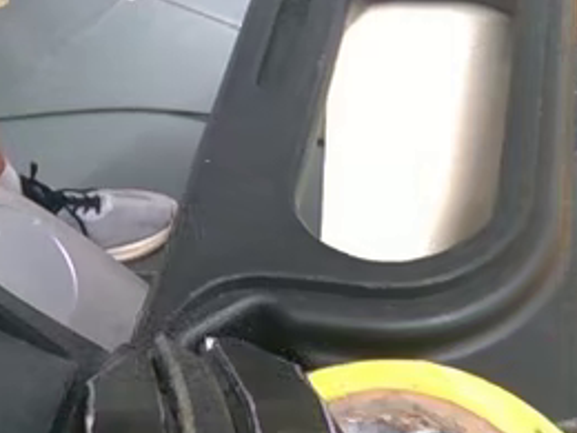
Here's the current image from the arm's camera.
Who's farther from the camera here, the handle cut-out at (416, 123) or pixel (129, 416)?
the handle cut-out at (416, 123)

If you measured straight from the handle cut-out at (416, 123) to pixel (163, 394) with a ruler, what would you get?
0.085 m

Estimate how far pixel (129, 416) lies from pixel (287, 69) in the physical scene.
0.072 m

